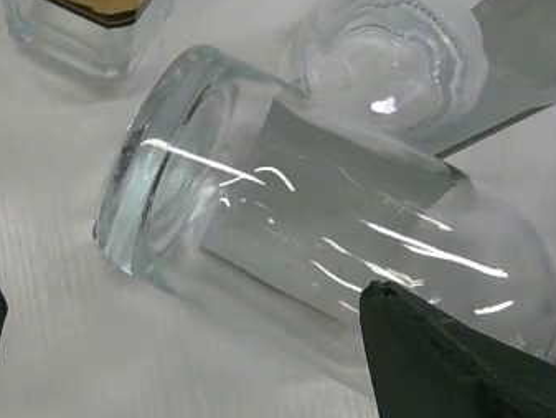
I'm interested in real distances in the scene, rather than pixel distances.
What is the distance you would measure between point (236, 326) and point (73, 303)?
73 mm

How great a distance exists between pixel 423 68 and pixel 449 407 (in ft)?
0.531

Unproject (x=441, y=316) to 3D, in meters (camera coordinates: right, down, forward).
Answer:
(0.029, 0.019, 0.120)

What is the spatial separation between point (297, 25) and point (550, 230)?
16.4 centimetres

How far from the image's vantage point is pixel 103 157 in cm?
28.8

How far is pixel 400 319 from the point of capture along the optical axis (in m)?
0.126

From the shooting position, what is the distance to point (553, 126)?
35.2 cm

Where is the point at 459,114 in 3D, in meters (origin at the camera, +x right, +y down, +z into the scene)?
(0.067, -0.035, 0.250)

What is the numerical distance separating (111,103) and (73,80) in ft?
0.067

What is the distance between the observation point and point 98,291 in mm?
277

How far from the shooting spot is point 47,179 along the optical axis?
28.0 cm

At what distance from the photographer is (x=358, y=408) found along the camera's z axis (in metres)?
0.298

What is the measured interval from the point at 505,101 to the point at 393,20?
48 mm

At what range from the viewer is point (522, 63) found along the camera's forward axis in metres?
0.215

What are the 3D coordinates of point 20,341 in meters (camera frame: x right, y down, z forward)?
(-0.110, 0.056, 0.265)

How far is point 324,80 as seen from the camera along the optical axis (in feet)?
0.940

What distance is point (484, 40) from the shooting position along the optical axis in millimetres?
215

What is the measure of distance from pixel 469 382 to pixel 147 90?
0.237 meters
